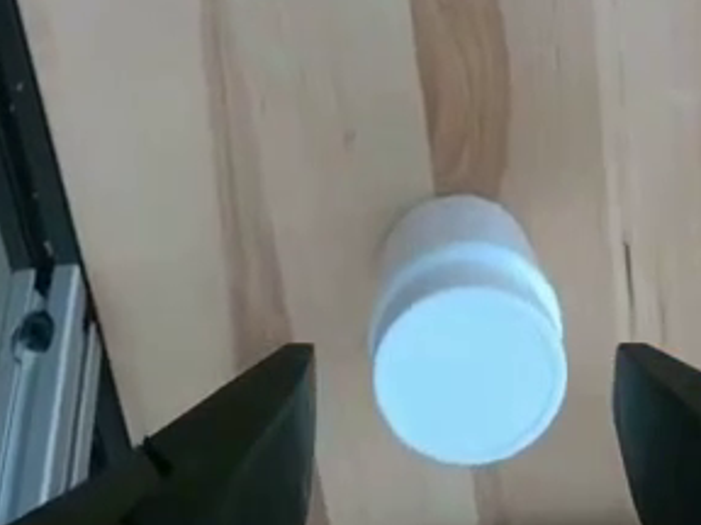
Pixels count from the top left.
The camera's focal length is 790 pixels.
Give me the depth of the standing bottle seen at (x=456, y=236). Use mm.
167
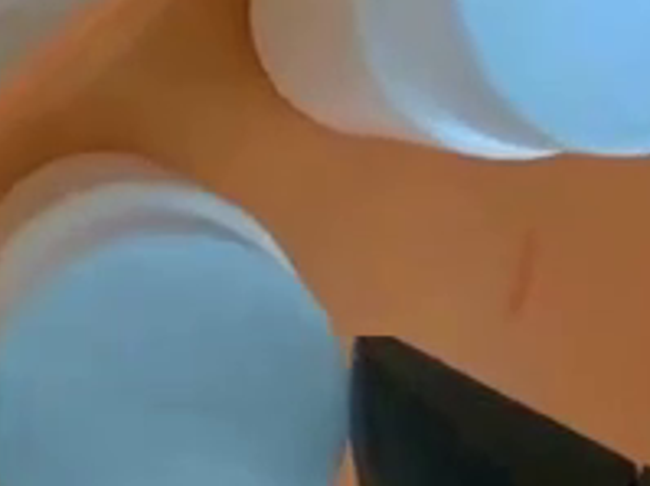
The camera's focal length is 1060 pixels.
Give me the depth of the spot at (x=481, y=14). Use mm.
102
